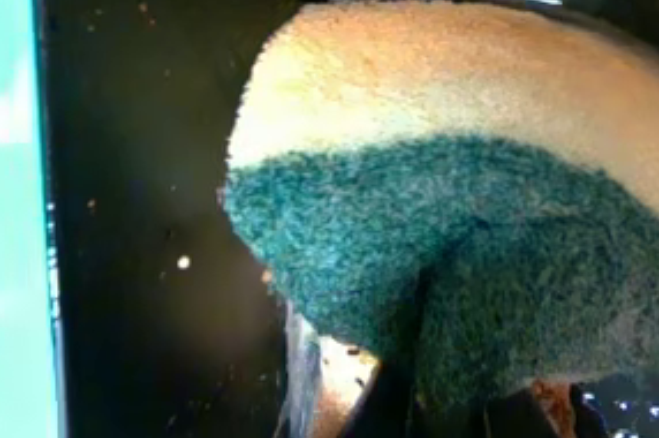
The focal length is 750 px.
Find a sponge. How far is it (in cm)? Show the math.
Pixel: (498, 199)
Opposite edges: (494, 4), (510, 393)
Size in pixels = √((510 - 494)² + (393 - 4)²) = 389 px
Actual size ≈ 4.1 cm
Distance from the camera = focal length · actual size / size in pixels = 750 · 4.1 / 389 = 7.9 cm
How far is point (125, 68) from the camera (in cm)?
6.1
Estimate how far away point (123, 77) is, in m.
0.06
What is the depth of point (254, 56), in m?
0.08
